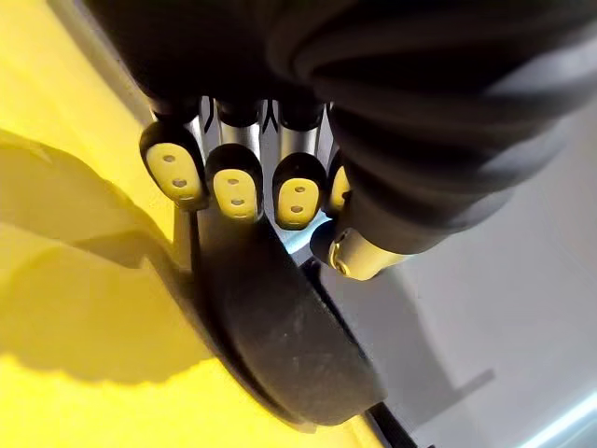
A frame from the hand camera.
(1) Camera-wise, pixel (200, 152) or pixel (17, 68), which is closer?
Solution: Pixel (200, 152)
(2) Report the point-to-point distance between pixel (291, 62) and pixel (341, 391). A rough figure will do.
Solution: Approx. 0.13 metres
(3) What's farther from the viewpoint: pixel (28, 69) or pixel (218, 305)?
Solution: Pixel (28, 69)
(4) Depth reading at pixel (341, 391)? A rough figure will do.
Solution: Approx. 0.13 metres
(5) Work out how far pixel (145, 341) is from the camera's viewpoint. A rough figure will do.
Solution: Approx. 0.11 metres
